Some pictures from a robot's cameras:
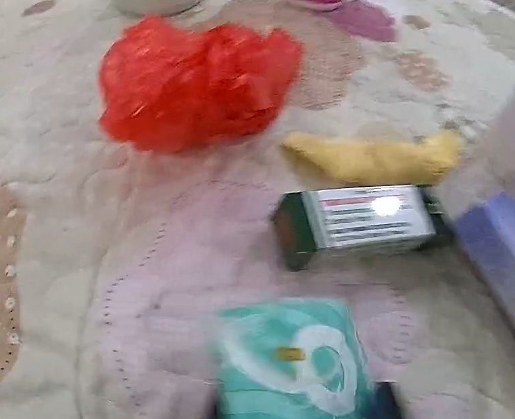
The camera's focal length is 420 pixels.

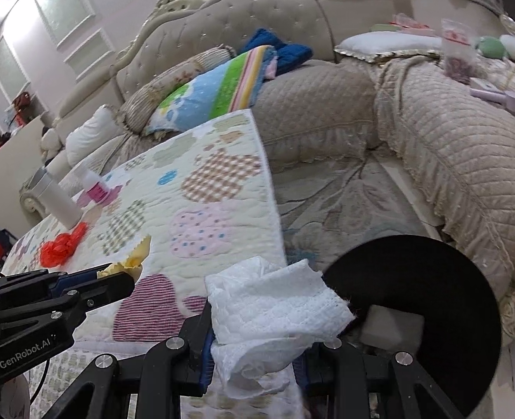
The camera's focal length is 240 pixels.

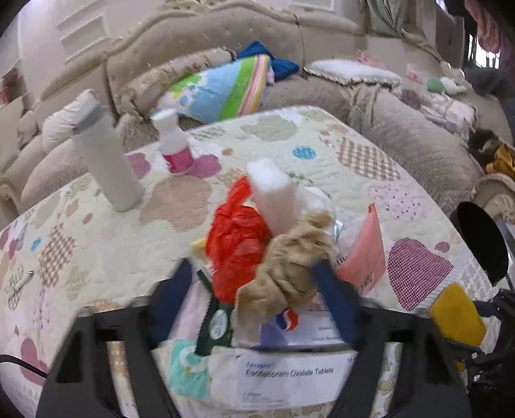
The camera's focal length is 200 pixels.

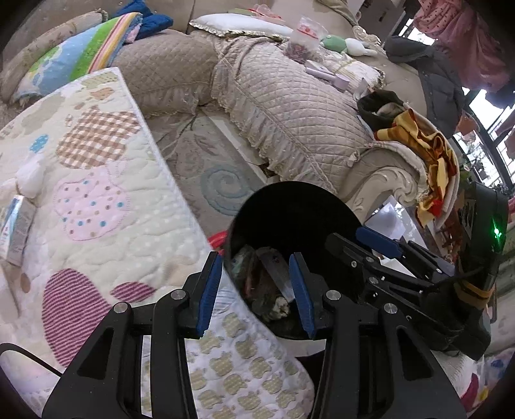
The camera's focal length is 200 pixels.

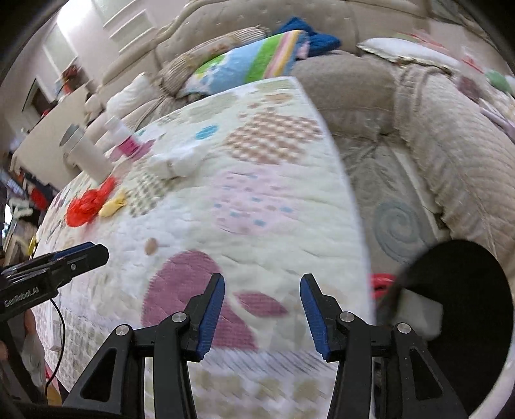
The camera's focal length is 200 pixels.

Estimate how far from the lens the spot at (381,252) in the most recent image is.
Close to 0.586 m.

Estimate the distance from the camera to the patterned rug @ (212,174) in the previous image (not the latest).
Roughly 0.818 m.

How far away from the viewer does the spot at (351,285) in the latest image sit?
I'd estimate 0.130 m.

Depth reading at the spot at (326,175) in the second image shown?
The camera is 1.039 m from the spot at (326,175) in the second image shown.

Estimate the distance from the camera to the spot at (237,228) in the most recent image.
0.178 m or so.

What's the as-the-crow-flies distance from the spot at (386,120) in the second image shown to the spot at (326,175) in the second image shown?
Best guess: 0.383 m.

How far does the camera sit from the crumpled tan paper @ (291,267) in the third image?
0.118 m from the camera.

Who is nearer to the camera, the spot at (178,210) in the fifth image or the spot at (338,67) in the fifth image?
Should be the spot at (178,210) in the fifth image.

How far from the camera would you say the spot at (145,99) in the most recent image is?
Close to 1.218 m.

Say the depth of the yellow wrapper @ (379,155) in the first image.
It's about 0.172 m away.

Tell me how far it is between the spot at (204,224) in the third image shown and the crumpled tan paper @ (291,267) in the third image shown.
My estimate is 0.164 m.

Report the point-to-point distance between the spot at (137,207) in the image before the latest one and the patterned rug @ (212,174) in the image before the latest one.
Somewhere around 0.674 m.

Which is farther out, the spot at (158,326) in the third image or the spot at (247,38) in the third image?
Looks like the spot at (247,38) in the third image.

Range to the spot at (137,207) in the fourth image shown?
Approximately 0.165 m.

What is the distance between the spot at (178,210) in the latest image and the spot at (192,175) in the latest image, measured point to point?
approx 0.054 m

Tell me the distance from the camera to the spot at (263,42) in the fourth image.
Looks like 0.838 m.

